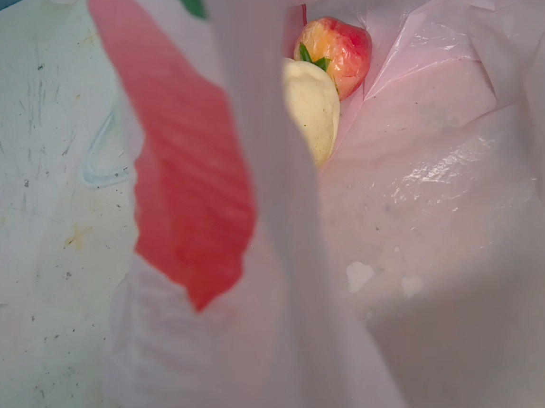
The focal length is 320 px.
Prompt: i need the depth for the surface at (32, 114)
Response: The depth is 35.5 centimeters.

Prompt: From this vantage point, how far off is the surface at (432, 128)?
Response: I'd estimate 22.5 centimeters.

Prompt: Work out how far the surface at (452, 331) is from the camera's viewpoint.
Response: The surface at (452, 331) sits about 18.6 centimeters away.

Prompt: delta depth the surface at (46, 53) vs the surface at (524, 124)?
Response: By about 18.0 centimeters.

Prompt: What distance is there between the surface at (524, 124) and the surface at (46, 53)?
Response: Estimated: 46.5 centimeters.

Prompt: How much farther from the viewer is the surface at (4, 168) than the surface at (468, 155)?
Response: 12.7 centimeters, approximately.

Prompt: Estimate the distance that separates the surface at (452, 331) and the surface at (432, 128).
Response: Somewhere around 13.5 centimeters.

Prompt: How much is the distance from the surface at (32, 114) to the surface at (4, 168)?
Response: I'd say 5.5 centimeters.

